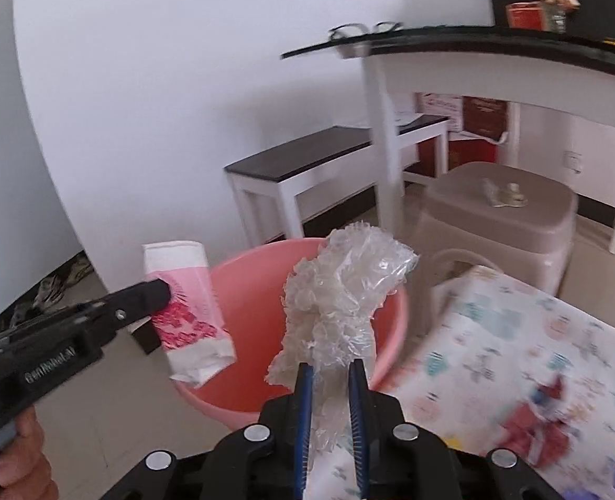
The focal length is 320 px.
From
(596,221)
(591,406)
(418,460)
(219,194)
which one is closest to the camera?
(418,460)

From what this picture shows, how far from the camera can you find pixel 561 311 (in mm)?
232

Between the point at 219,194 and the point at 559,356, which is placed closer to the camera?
the point at 559,356

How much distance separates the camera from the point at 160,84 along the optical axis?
0.798 metres

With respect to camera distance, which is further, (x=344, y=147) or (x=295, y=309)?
(x=344, y=147)

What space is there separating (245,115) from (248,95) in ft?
0.235

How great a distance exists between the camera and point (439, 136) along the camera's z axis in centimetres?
126.1

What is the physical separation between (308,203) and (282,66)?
1.896 ft

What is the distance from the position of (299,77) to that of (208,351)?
3.822ft

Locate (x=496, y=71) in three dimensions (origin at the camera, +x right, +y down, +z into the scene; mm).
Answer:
(273, -280, 369)

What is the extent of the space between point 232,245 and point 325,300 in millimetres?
1053

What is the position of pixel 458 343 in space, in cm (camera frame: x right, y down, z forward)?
(12.9, 7.7, 24.5)

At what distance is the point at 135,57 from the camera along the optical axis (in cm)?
71.7

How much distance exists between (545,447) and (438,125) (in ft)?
4.259

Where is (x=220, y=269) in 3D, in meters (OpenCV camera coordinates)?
(-0.099, 0.020, 0.355)

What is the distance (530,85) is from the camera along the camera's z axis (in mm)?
339

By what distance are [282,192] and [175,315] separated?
2.235ft

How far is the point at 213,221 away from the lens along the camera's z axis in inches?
41.92

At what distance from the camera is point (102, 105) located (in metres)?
0.710

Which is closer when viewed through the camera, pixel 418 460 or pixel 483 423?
pixel 418 460

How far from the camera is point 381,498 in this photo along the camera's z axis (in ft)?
0.193

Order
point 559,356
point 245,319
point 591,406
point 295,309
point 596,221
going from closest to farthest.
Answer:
point 295,309, point 591,406, point 559,356, point 245,319, point 596,221

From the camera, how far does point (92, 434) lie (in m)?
0.731
